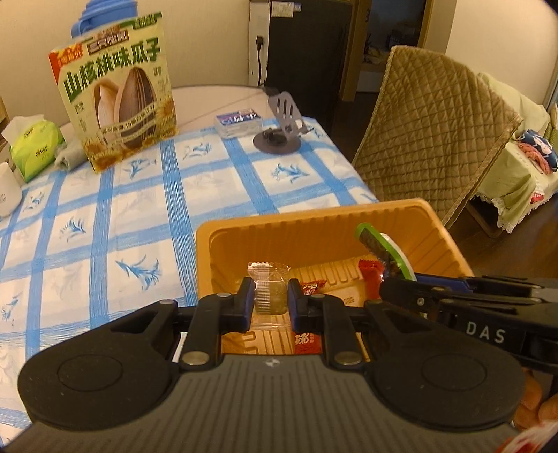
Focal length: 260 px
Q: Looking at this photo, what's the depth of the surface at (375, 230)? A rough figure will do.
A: 18 cm
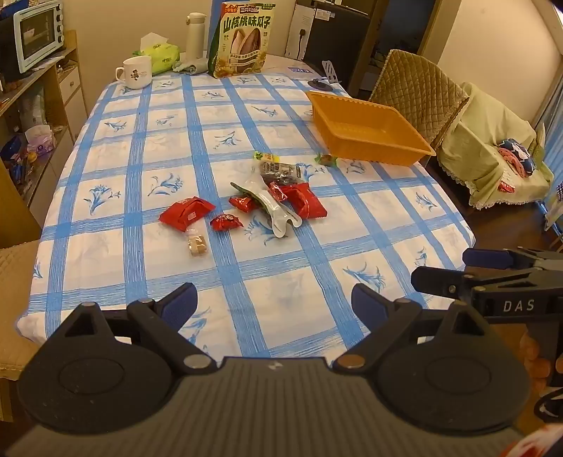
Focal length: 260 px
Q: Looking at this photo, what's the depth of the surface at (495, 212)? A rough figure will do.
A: 189 cm
